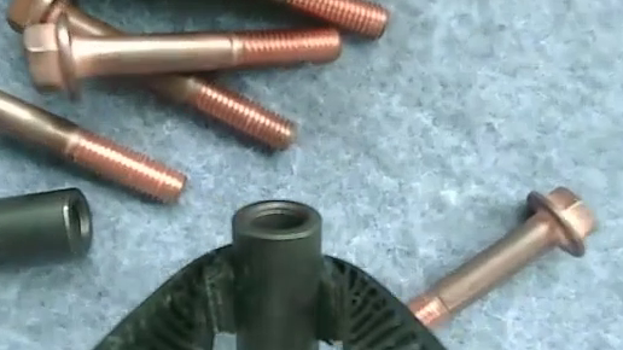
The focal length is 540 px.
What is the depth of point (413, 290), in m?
0.15
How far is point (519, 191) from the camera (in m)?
0.15
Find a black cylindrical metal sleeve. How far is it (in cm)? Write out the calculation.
Position in the image: (38, 227)
Edges: (1, 199), (9, 263)
Size in the image = sqrt((9 - 1)**2 + (263 - 199)**2) = 64 px
Actual size ~ 1.5 cm
Depth = focal length * actual size / size in the image = 540 * 1.5 / 64 = 12.7 cm
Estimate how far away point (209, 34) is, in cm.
13.2
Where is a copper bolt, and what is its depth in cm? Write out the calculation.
Position in the image: (562, 222)
Edges: (461, 309), (581, 202)
Size in the image = sqrt((581 - 461)**2 + (309 - 202)**2) = 161 px
Actual size ~ 4.1 cm
Depth = focal length * actual size / size in the image = 540 * 4.1 / 161 = 13.8 cm
